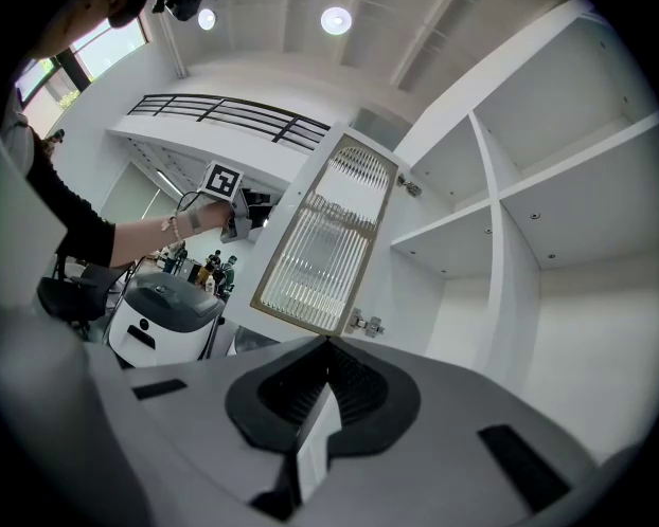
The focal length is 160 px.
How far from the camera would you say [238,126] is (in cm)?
178.0

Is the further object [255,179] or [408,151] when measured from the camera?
[255,179]

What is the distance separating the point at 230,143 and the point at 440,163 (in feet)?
7.482

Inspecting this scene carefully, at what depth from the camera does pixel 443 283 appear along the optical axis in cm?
44.2

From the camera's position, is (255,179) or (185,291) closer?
(185,291)

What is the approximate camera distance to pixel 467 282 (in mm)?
367

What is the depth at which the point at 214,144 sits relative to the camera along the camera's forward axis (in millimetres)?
1486

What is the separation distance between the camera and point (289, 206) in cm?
37.2

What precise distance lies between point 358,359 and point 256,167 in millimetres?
2018

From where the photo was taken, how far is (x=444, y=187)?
1.550 feet

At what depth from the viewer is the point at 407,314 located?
39.7 centimetres

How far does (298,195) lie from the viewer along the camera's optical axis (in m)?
0.381

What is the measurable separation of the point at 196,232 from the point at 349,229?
34.6 centimetres

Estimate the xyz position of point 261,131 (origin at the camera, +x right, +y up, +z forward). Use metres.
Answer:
(-0.989, 1.902, 1.807)

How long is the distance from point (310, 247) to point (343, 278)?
10.7 centimetres

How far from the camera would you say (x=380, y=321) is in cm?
37.6

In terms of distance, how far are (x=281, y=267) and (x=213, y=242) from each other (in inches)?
185.22

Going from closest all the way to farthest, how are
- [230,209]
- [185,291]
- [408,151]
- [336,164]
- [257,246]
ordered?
[230,209]
[257,246]
[336,164]
[185,291]
[408,151]

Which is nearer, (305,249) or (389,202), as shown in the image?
(305,249)

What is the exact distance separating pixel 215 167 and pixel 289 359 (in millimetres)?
335

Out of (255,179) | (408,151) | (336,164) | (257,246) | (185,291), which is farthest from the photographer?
(255,179)

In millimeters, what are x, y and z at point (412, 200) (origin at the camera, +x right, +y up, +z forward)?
(264, 199, 454)

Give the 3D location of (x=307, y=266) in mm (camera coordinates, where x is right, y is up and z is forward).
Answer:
(-50, -6, 363)
